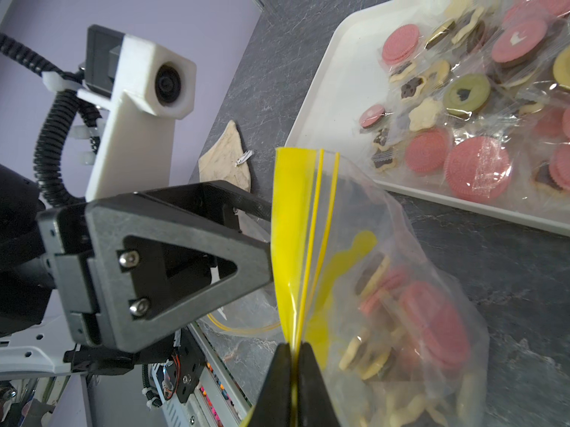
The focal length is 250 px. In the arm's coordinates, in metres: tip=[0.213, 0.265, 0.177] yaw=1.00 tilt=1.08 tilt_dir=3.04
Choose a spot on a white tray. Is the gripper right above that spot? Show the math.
White tray: at (349, 84)
Spot straight below the gripper: (420, 353)
Gap right in the picture ≈ -0.026 m
Gap up in the picture ≈ 0.313 m
Picture right, in the arm's axes = (cos(yaw), sin(yaw)) = (cos(1.00), sin(1.00)) = (0.540, 0.841)
Picture up, in the arm's axes = (-sin(yaw), cos(yaw)) = (-0.841, 0.540)
Move = gap right · picture right + gap up · picture up = -0.026 · (0.540, 0.841) + 0.313 · (-0.841, 0.540) = (-0.277, 0.147) m
Target = tip + move = (0.213, 0.265) + (-0.277, 0.147) = (-0.064, 0.412) m
Distance to move = √((-0.277)² + 0.147²) = 0.314 m
Lined up (within 0.02 m)? 0.314 ≥ 0.02, so no
